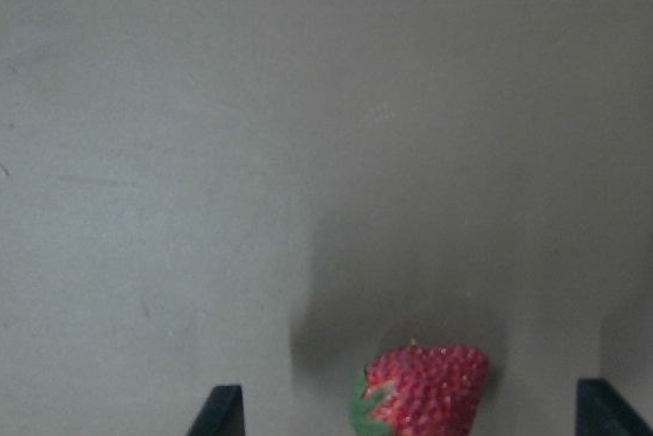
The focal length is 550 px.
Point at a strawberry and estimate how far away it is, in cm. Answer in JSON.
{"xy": [414, 403], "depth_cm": 13.4}
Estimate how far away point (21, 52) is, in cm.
14.8
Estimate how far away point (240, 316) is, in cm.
15.9
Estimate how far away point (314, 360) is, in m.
0.161
